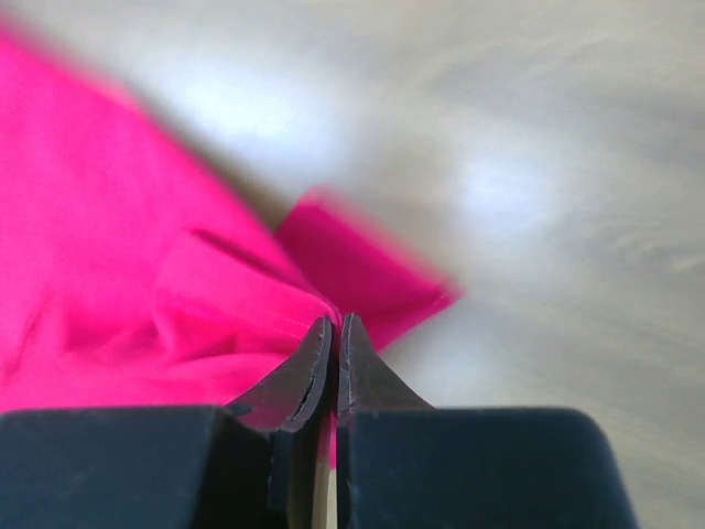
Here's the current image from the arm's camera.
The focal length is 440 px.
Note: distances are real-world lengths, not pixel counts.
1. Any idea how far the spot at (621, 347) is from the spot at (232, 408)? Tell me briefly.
About 232 millimetres, straight-line.
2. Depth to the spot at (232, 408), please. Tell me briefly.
Its depth is about 75 millimetres.
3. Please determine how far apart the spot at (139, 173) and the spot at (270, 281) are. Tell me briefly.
I get 107 millimetres.
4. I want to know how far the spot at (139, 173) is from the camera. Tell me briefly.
Roughly 262 millimetres.
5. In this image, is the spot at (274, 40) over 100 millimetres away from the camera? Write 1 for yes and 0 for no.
1
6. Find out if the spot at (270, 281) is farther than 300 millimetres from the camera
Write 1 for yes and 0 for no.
0
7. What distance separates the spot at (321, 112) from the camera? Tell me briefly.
241 millimetres from the camera.
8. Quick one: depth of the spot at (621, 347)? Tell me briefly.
235 millimetres from the camera.
